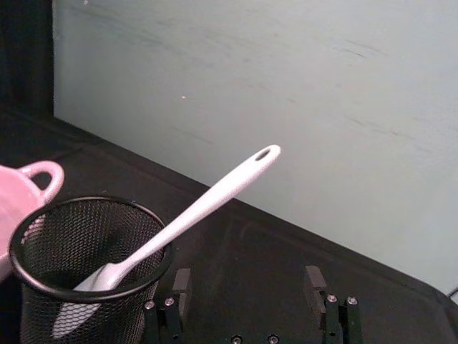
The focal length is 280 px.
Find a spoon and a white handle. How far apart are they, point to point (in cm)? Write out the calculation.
Spoon: pixel (107, 277), depth ~ 18.6 cm
White handle: pixel (245, 173), depth ~ 16.5 cm
Offset in the image plane ~ 11.4 cm
Depth offset = 18.6 - 16.5 = 2.1 cm
Distance = sqrt(offset in the image plane**2 + depth offset**2) = sqrt(11.4**2 + 2.1**2) = 11.6 cm
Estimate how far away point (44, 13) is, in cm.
72.8
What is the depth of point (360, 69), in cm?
60.5
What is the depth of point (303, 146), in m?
0.700
